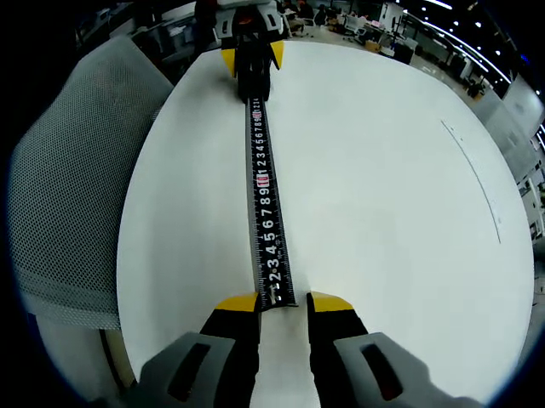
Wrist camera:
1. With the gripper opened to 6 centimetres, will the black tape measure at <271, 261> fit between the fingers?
yep
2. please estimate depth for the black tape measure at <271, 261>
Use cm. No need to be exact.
13 centimetres
